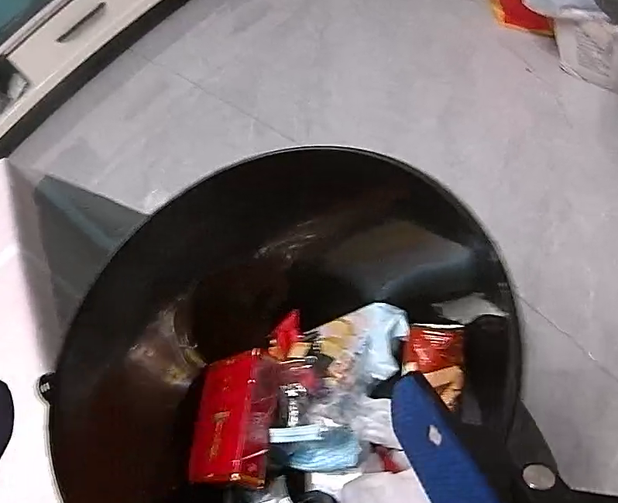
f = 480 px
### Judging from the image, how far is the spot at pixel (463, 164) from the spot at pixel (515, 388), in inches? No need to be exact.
~26 inches

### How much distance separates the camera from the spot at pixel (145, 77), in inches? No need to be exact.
~57 inches

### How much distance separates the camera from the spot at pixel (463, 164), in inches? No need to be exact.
~30 inches

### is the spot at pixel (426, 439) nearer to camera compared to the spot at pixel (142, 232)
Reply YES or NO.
YES

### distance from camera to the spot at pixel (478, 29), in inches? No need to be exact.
~37 inches

